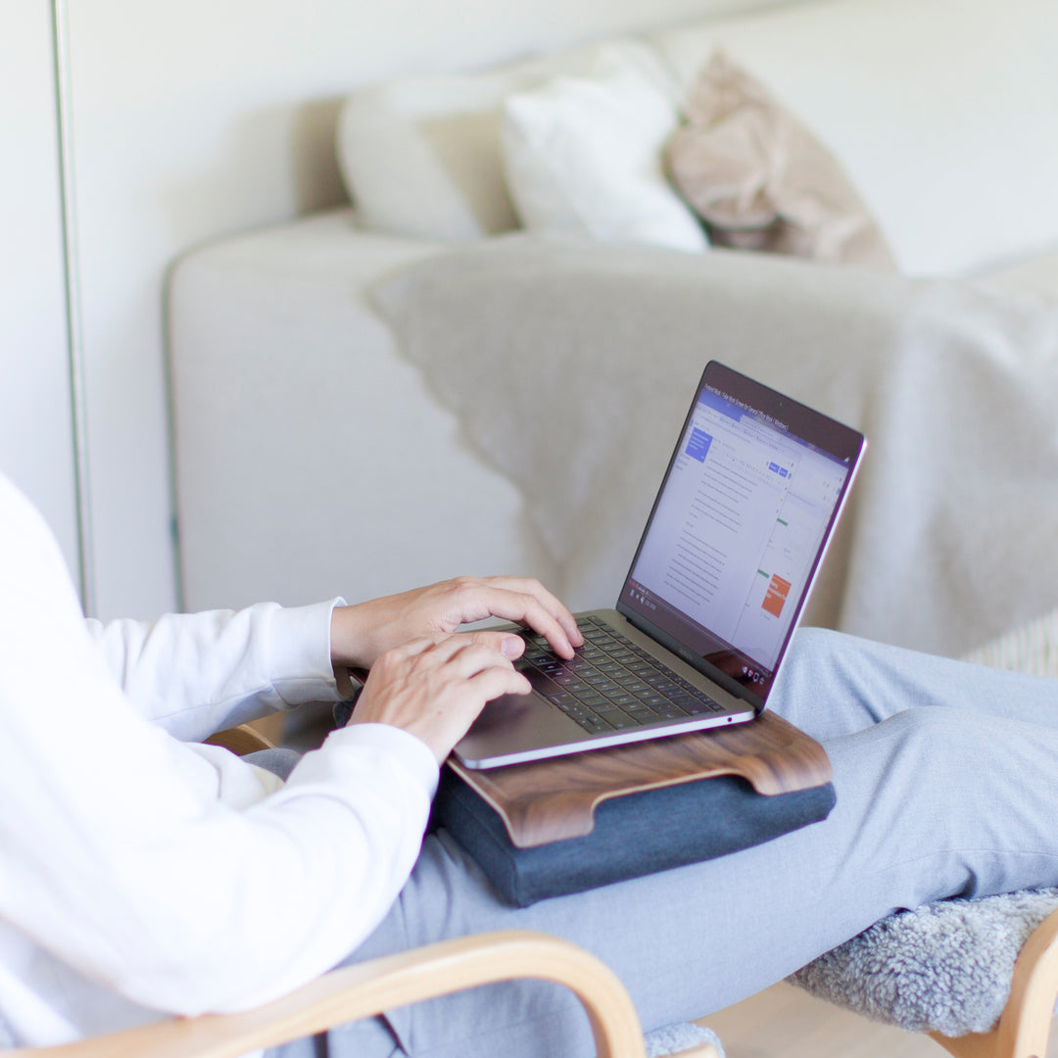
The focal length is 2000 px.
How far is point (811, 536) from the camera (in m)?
1.269
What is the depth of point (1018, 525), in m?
1.793
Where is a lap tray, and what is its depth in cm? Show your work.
Location: (634, 807)
Edges: (453, 836), (828, 772)
Span in pixels = sqrt((828 - 453)**2 + (836 - 772)**2) = 380 px
Actual span ~ 22.9 cm
Depth = focal length * actual span / span in pixels = 2000 * 22.9 / 380 = 120.5 cm
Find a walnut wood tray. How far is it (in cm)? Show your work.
Location: (645, 769)
Edges: (489, 801), (822, 747)
Span in pixels = sqrt((822 - 489)**2 + (801 - 747)**2) = 337 px
Actual span ~ 20.5 cm
Depth = focal length * actual span / span in pixels = 2000 * 20.5 / 337 = 121.7 cm
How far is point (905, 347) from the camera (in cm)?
179.8
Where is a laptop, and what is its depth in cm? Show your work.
Location: (693, 586)
Edges: (490, 767), (823, 414)
Span in pixels = sqrt((823 - 490)**2 + (767 - 414)**2) = 485 px
Actual span ~ 32.1 cm
Depth = focal length * actual span / span in pixels = 2000 * 32.1 / 485 = 132.4 cm
